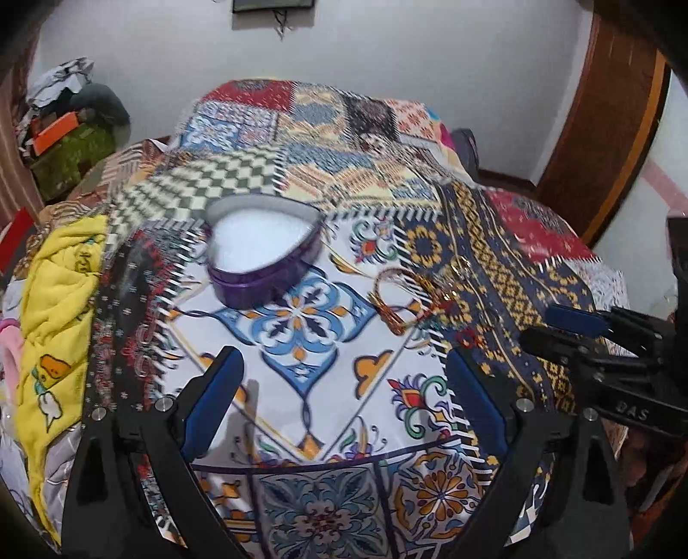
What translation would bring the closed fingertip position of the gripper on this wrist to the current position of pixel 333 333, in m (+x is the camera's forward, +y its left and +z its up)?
(0.047, 0.008, -0.003)

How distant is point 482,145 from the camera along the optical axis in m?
1.532

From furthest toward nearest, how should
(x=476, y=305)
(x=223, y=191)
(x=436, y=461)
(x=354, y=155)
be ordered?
(x=354, y=155) > (x=223, y=191) > (x=476, y=305) > (x=436, y=461)

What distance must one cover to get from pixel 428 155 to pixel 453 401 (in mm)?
635

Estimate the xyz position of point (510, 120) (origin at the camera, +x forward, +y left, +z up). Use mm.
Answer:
(1353, -1173, 1115)

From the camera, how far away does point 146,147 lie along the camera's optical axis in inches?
26.52

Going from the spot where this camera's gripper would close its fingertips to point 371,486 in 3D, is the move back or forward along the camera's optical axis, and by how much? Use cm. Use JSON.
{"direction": "back", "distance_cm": 2.1}

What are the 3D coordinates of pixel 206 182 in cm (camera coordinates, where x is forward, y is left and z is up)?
(24.9, 15.3, 10.4)

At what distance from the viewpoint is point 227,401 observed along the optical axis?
8.8cm

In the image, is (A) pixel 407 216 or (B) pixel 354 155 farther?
(B) pixel 354 155

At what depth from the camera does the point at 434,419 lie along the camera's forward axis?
0.145m

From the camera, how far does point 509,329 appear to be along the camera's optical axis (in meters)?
0.202

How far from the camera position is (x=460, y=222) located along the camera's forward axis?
27.4 cm

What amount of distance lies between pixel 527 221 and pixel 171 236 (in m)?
0.411

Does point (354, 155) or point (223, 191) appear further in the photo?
point (354, 155)

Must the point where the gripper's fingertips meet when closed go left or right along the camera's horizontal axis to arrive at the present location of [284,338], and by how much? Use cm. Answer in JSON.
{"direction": "left", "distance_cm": 3.9}

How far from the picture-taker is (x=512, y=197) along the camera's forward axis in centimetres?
30.5

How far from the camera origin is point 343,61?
1.052 metres

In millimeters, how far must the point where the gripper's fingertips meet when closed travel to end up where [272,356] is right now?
53

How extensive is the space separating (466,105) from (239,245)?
175.6 centimetres

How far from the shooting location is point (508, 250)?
0.261 metres

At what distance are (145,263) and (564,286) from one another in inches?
15.93

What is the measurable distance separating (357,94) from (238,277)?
32.01 inches

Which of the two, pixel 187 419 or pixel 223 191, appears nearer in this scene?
pixel 187 419

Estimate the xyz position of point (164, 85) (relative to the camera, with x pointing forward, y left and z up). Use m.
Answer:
(0.902, 0.996, 1.062)

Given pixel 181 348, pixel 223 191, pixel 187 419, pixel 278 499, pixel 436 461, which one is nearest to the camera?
pixel 187 419

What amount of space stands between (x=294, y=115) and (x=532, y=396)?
710 mm
